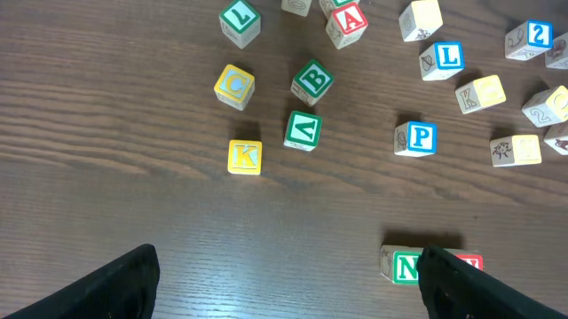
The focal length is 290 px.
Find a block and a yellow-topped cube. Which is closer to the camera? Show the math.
Block: at (529, 42), depth ≈ 30.8 cm
Yellow-topped cube: at (235, 83), depth ≈ 27.4 cm
Depths: 27.4 < 30.8
Closer to the camera: yellow-topped cube
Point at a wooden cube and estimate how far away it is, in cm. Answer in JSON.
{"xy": [421, 21], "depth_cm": 29.9}
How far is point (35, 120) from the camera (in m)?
0.283
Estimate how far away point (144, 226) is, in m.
0.281
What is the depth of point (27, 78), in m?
0.286
